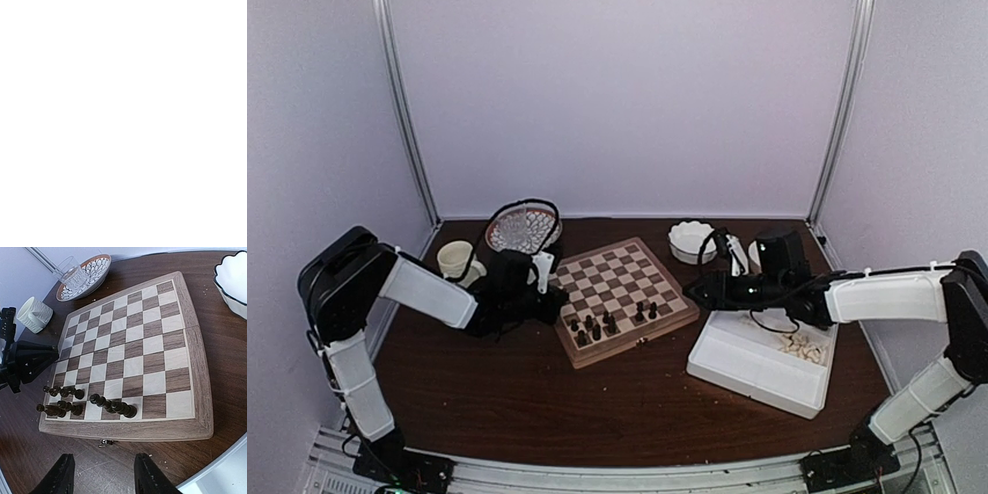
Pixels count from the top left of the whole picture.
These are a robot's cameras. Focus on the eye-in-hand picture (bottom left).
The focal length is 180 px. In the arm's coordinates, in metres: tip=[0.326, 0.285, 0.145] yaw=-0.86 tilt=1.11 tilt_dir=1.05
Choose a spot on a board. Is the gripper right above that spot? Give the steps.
Board: pixel (140, 350)
Going straight down, the gripper lands at: (165, 463)
Gap right in the image ≈ -0.002 m
Gap up in the image ≈ 0.154 m
Image right, in the arm's axes = (cos(yaw), sin(yaw)) = (cos(-0.86), sin(-0.86)) = (0.652, -0.758)
Image up, in the arm's axes = (-sin(yaw), cos(yaw)) = (0.758, 0.652)
Move = gap right · image right + gap up · image up = -0.002 · (0.652, -0.758) + 0.154 · (0.758, 0.652) = (0.115, 0.102) m
Target = tip + move = (0.326, 0.285) + (0.115, 0.102) = (0.441, 0.387) m
Distance to move = √(0.115² + 0.102²) = 0.154 m
Lined up (within 0.02 m)? 0.154 ≥ 0.02, so no
